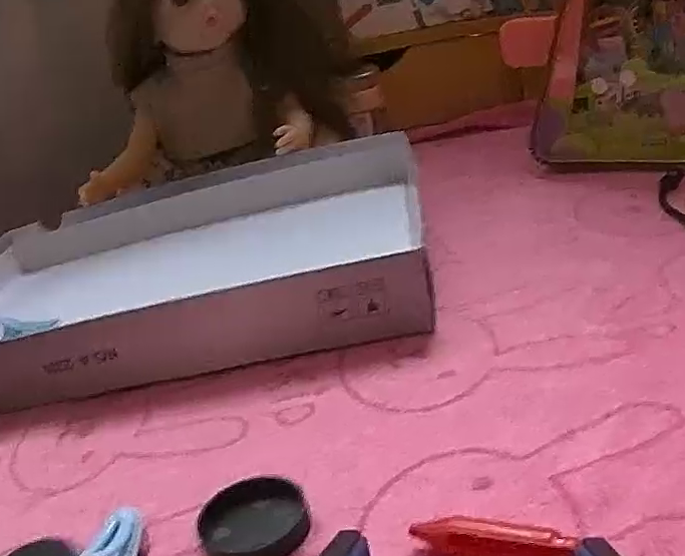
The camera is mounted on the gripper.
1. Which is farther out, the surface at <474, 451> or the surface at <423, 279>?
surface at <423, 279>
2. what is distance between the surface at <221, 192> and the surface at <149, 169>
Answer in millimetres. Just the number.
100
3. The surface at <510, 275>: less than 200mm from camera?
no
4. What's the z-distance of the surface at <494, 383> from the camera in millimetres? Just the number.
251
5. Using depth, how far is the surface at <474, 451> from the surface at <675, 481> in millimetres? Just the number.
62
